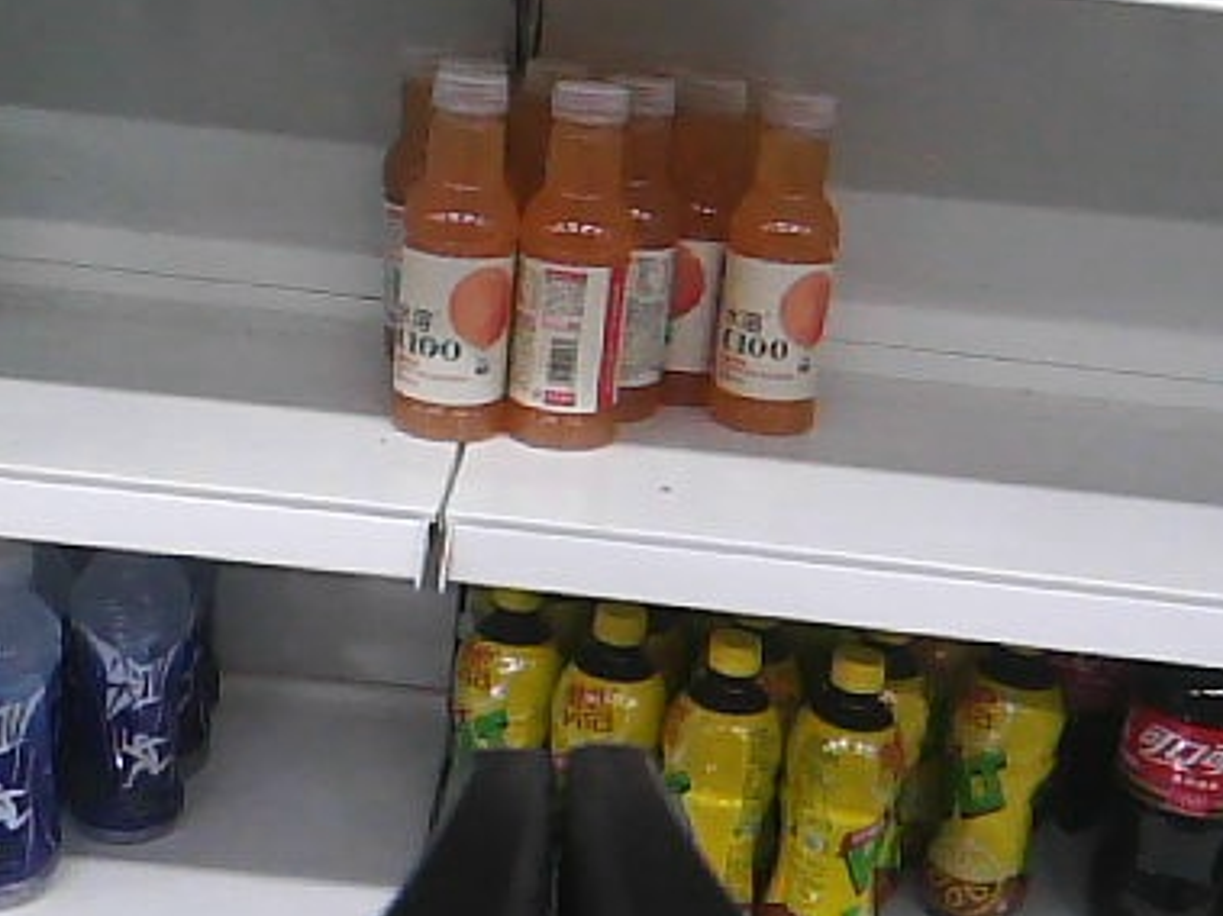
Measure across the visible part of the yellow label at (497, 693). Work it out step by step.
True size ≈ 5.7 cm
Endpoints: (456, 690), (549, 698)
Size in pixels = sqrt((549 - 456)^2 + (698 - 690)^2) = 93 px
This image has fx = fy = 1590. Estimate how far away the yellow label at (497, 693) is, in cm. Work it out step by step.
Distance from the camera = focal length * true size / size in pixels = 1590 * 5.7 / 93 = 97.5 cm
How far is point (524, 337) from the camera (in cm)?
87.7
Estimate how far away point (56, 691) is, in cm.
93.7
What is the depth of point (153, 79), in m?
1.07
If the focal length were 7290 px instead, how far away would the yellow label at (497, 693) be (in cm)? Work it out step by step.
Distance from the camera = focal length * true size / size in pixels = 7290 * 5.7 / 93 = 446.8 cm
